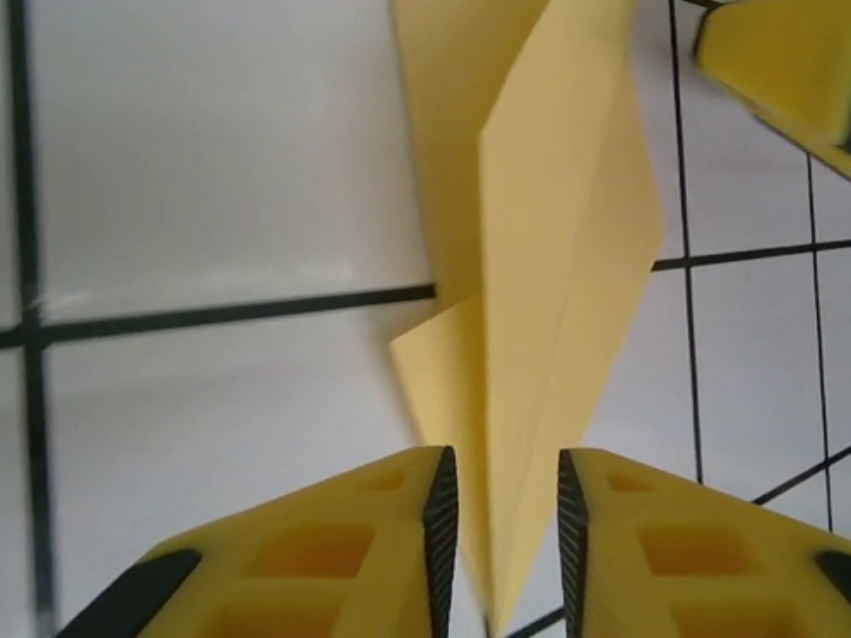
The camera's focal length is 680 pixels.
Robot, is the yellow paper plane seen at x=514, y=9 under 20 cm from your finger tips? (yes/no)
yes

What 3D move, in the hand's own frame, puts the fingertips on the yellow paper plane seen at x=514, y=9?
right: 0.2 cm, then up: 4.2 cm, then forward: 13.9 cm

